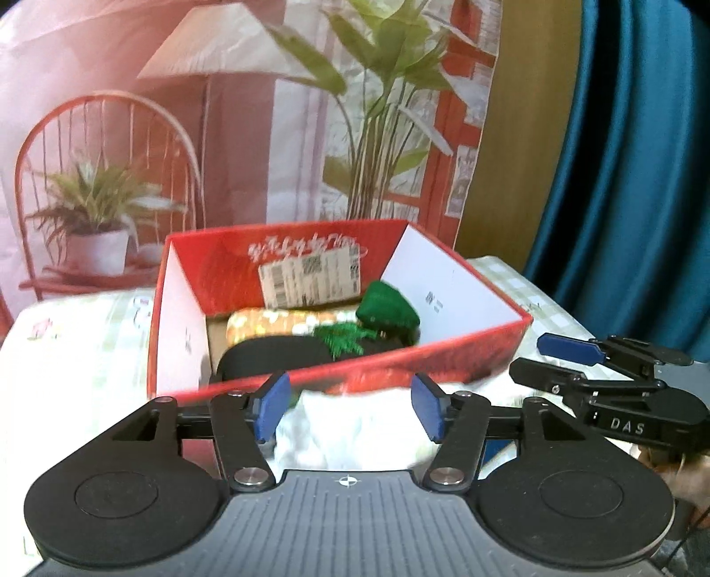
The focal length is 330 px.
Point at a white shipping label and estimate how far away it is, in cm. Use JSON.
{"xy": [310, 278], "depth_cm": 40.0}
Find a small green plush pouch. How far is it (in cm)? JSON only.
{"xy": [388, 306], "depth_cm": 34.0}
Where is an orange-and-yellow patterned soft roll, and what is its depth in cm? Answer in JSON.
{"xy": [284, 324], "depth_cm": 36.5}
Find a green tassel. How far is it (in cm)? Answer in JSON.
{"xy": [341, 338], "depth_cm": 29.4}
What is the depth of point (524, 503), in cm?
4.6
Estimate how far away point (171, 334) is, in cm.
22.3
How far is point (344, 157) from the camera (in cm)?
50.7
